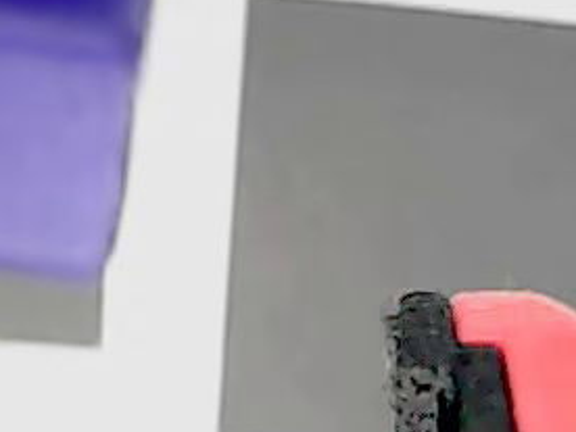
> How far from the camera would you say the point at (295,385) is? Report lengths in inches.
About 11.1 inches.
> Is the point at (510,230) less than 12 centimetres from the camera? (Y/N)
N.
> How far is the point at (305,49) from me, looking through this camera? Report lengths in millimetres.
About 255 millimetres.
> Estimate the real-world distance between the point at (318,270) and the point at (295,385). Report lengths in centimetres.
About 2.6 centimetres.
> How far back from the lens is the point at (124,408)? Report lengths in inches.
About 11.3 inches.
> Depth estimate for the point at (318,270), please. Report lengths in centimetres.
About 27.1 centimetres.
